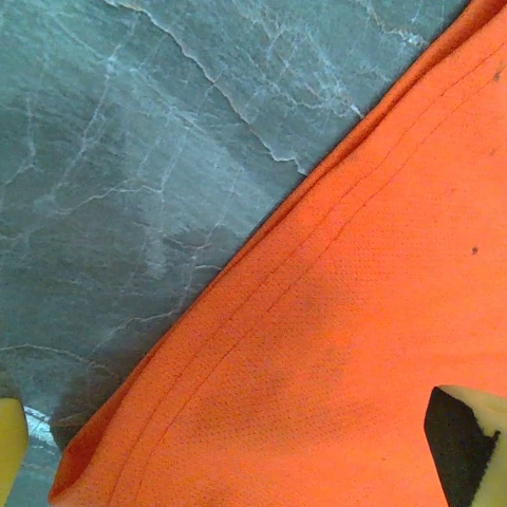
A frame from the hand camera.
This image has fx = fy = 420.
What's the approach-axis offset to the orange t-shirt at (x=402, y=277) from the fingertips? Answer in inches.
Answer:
1.6 in
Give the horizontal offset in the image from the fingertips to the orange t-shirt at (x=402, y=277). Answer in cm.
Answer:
right by 5.4 cm
